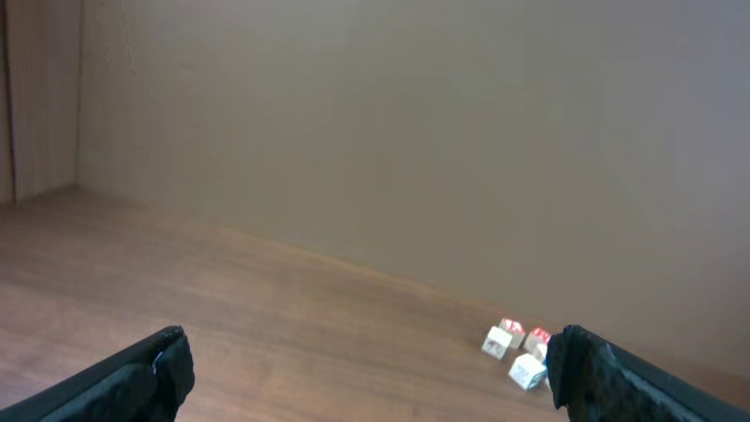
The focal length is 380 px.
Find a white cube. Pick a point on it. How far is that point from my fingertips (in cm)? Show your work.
Where the fingertips would meet: at (372, 346), depth ≈ 9.5 cm
White cube: at (527, 373), depth ≈ 50.2 cm
Ahead = object depth − fingertip depth = 50.2 − 9.5 = 40.7 cm
Right of the fingertips ≈ 20.1 cm
Down from the fingertips ≈ 18.0 cm
Distance = √(ahead² + right² + down²) = √(40.7² + 20.1² + 18.0²) = 48.8 cm
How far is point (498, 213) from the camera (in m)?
0.636
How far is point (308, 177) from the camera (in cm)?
64.1
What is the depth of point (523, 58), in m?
0.551
